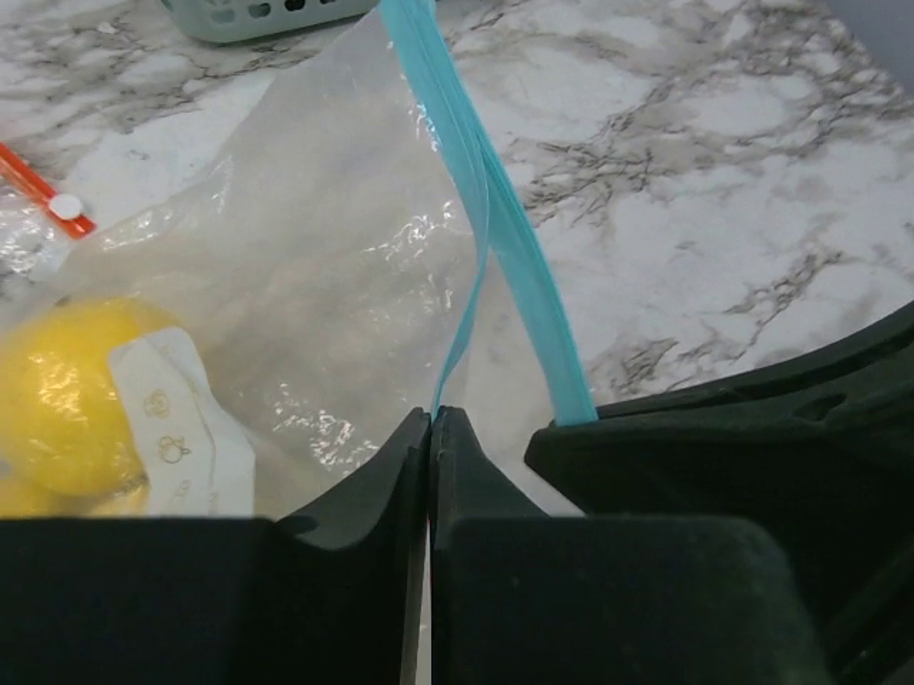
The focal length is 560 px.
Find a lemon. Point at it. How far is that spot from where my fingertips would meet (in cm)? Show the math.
Where the fingertips would meet: at (435, 419), depth ≈ 14.9 cm
Lemon: at (64, 428), depth ≈ 19.9 cm
Forward = object depth - fingertip depth = 19.9 - 14.9 = 5.0 cm
Right of the fingertips ≈ -13.6 cm
Down from the fingertips ≈ 1.0 cm
Total distance = √(forward² + right² + down²) = √(5.0² + (-13.6)² + 1.0²) = 14.5 cm
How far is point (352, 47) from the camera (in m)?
0.37
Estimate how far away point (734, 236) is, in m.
0.36
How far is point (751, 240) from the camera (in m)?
0.36
